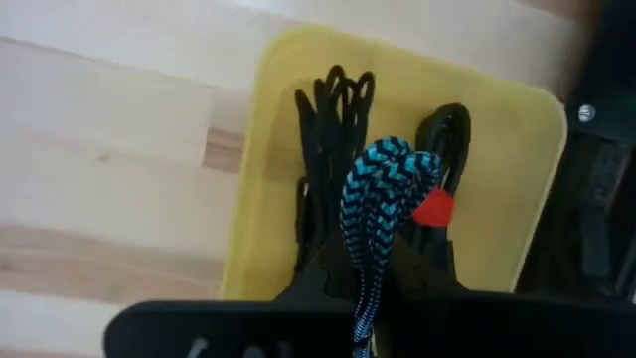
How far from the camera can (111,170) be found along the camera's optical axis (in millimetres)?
174

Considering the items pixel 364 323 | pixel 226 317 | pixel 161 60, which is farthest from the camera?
pixel 161 60

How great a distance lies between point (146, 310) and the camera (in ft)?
0.111

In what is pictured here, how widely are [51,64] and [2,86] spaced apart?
0.084 feet

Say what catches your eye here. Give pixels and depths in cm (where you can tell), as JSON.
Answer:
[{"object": "red tie", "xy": [434, 210]}, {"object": "yellow tray", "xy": [260, 160], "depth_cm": 18.6}]

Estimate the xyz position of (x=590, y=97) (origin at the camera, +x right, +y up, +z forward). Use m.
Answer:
(0.162, 0.049, 0.188)

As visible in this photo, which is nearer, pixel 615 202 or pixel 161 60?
pixel 161 60

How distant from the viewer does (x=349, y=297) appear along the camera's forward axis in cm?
6.1

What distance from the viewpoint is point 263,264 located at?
198mm

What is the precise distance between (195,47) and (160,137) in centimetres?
5.2

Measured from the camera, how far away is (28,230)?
6.83 inches

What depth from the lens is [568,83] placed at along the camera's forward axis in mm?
206

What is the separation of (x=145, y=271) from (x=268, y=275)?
7.2 cm

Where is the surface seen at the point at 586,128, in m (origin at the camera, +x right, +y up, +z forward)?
(0.163, 0.032, 0.192)

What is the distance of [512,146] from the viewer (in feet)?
0.686

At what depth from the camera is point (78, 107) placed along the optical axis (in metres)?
0.165

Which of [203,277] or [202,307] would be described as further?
[203,277]

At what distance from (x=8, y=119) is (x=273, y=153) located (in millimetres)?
135
